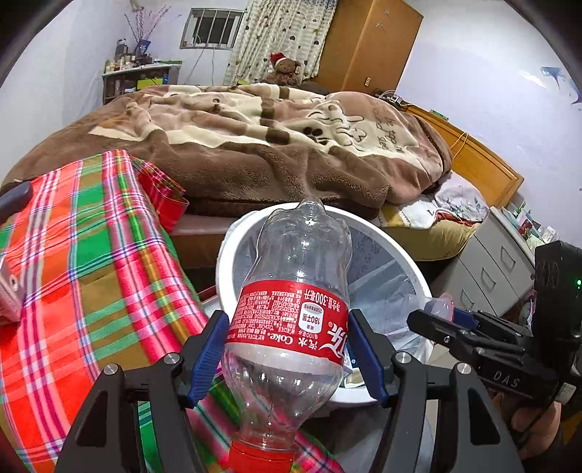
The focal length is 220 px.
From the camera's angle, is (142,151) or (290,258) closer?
(290,258)

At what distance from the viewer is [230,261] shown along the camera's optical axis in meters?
0.193

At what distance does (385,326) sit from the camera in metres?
0.272

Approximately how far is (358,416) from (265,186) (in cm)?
44.2

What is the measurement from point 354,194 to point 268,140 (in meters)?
0.340

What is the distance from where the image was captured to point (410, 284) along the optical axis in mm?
256

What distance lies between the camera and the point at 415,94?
1299 millimetres

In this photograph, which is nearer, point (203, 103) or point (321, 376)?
point (321, 376)

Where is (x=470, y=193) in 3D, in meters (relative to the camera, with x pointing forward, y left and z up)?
(0.813, -0.908, 0.310)

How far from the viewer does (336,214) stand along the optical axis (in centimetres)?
29.4

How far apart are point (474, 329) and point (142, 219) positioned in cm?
35.2

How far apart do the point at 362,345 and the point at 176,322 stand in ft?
0.426

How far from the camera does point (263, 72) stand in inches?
69.60

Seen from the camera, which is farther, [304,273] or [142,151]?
[142,151]

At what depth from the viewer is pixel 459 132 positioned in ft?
3.239

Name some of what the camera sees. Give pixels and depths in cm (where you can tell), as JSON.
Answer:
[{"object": "empty clear Coke bottle", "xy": [291, 302]}, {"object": "white trash bin", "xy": [407, 262], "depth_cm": 26.3}, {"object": "brown blanket", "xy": [273, 146]}]

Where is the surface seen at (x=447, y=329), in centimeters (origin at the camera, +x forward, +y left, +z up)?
(12.3, -11.2, -5.2)

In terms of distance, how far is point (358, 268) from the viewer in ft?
1.076
